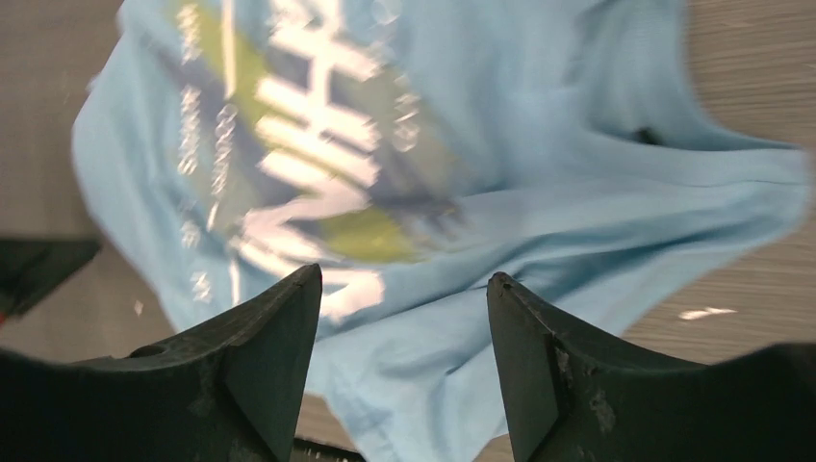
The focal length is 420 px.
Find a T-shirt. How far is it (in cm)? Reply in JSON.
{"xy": [420, 143], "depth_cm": 30.0}
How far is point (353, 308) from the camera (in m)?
0.338
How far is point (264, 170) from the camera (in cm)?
35.1
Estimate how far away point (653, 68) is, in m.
0.245
